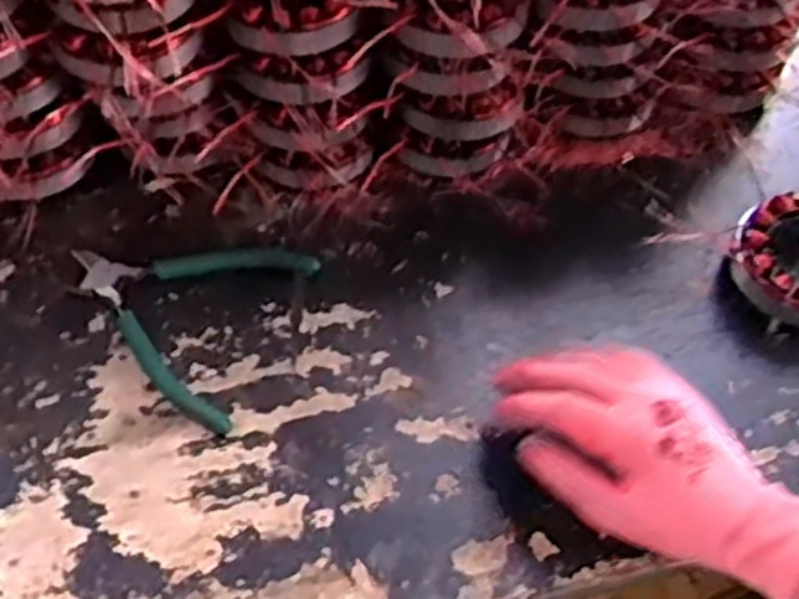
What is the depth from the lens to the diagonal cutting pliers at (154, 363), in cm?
55.6
